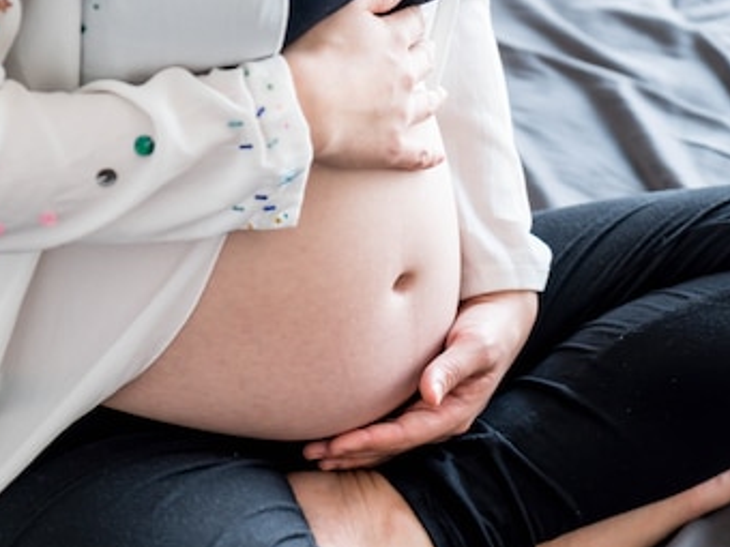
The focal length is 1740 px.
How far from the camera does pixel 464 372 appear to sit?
115cm

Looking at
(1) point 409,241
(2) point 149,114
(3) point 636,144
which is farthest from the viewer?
(3) point 636,144

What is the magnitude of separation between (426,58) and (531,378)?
0.24 m

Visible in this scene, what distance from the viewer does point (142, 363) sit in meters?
1.04

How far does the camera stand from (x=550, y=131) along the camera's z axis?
5.60ft

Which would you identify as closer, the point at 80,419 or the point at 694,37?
the point at 80,419

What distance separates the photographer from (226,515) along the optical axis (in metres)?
1.02

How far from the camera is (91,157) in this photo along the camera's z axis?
3.07ft

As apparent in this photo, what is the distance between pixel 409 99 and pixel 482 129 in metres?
0.20

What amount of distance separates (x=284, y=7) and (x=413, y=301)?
243 millimetres

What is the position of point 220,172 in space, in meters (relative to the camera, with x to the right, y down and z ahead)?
(-0.08, -0.06, 0.98)

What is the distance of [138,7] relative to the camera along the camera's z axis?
3.15 ft

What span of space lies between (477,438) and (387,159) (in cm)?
21

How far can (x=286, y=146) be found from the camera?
982 mm

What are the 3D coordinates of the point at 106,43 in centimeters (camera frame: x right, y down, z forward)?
(-14, -13, 97)

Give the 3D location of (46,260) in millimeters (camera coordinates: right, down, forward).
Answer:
(-186, -8, 1018)

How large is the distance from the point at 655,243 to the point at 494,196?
133mm

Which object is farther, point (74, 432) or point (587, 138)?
point (587, 138)

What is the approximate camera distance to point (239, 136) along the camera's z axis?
3.17 feet

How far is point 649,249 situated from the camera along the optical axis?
1301mm

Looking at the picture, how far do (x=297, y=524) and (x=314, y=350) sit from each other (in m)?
0.11

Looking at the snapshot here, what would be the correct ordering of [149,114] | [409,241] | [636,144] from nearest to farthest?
1. [149,114]
2. [409,241]
3. [636,144]

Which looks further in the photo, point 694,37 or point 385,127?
point 694,37
